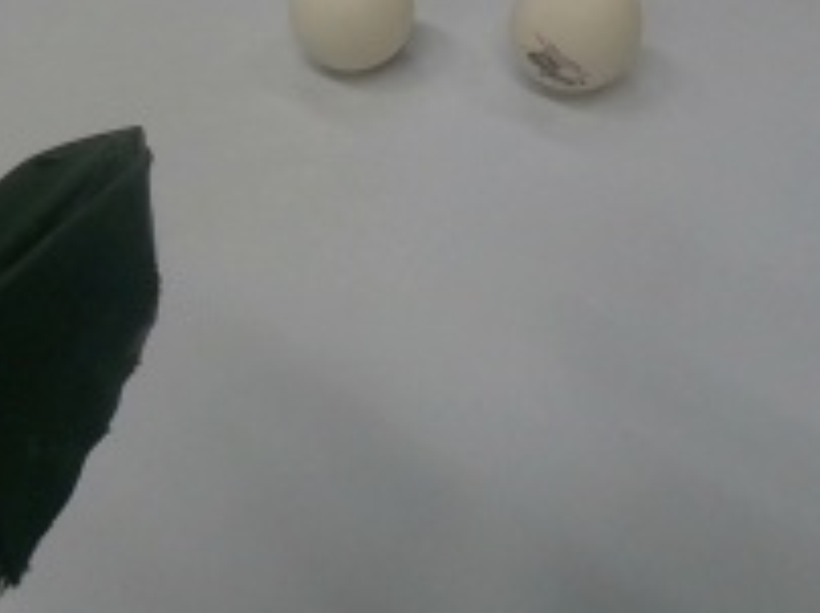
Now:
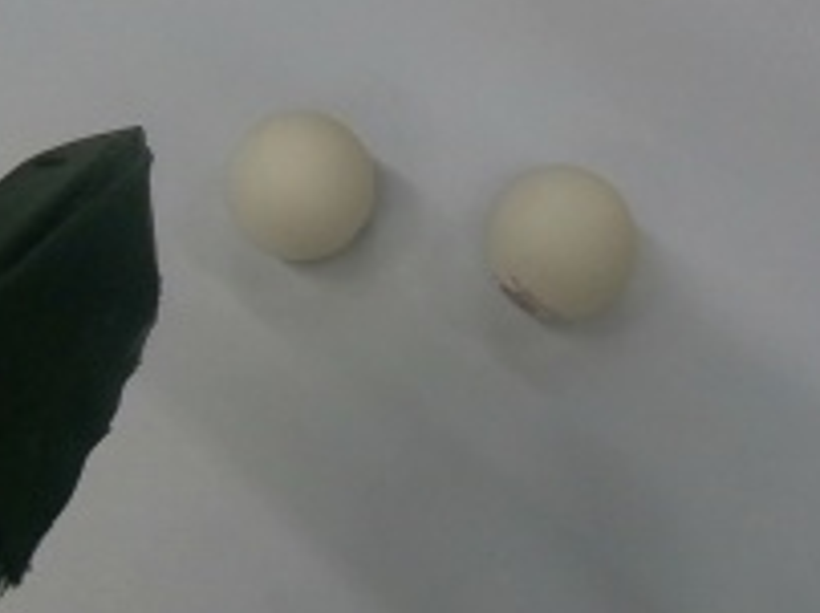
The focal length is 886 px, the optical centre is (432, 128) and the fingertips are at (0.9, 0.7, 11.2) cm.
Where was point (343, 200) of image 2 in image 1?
out of view
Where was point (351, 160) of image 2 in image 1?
out of view
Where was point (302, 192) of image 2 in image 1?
[356, 0]
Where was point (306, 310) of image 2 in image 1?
[359, 114]
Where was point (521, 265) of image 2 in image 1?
[546, 24]
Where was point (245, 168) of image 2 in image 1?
out of view
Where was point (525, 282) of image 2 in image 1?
[551, 39]
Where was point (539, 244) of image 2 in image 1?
[559, 3]
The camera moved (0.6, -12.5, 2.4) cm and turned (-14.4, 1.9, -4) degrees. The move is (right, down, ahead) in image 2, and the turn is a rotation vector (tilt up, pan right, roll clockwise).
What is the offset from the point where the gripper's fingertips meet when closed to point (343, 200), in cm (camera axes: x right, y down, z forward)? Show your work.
In image 1: out of view, so can't triangulate
Estimated depth ~ 22.5 cm
Right of the camera = (x - centre x) * depth / focal length = (343 - 432) * 22.5 / 886 = -2.3 cm
Down from the camera = (y - centre y) * depth / focal length = (200 - 128) * 22.5 / 886 = 1.8 cm
Offset = (right, down, depth) - fingertips = (-2.3, 1.8, 22.5) - (0.9, 0.7, 11.2) = (-3.2, 1.1, 11.3) cm
Is that point where the fingertips would close? no
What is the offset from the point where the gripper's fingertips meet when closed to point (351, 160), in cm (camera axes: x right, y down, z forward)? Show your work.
In image 1: out of view, so can't triangulate
Estimated depth ~ 22.8 cm
Right of the camera = (x - centre x) * depth / focal length = (351 - 432) * 22.8 / 886 = -2.1 cm
Down from the camera = (y - centre y) * depth / focal length = (160 - 128) * 22.8 / 886 = 0.8 cm
Offset = (right, down, depth) - fingertips = (-2.1, 0.8, 22.8) - (0.9, 0.7, 11.2) = (-3.0, 0.1, 11.6) cm
Is that point where the fingertips would close? no
